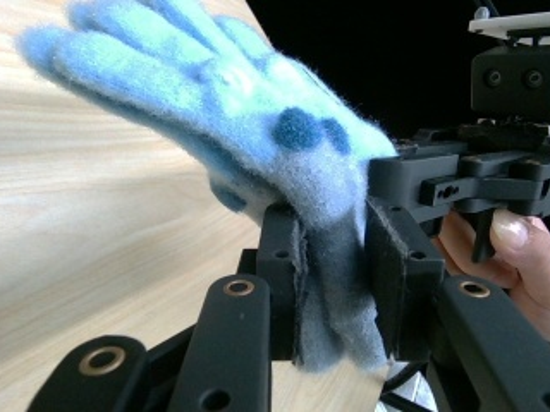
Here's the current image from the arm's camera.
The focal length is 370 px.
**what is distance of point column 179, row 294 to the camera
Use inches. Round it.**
Point column 179, row 294 sits about 9 in away.

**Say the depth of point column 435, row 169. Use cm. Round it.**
Somewhere near 13 cm.

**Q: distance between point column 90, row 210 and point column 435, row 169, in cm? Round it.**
I'd say 18 cm.

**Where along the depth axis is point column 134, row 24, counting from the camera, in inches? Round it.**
4 in from the camera.

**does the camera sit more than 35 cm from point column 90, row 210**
Nope

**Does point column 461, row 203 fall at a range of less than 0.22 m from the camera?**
Yep

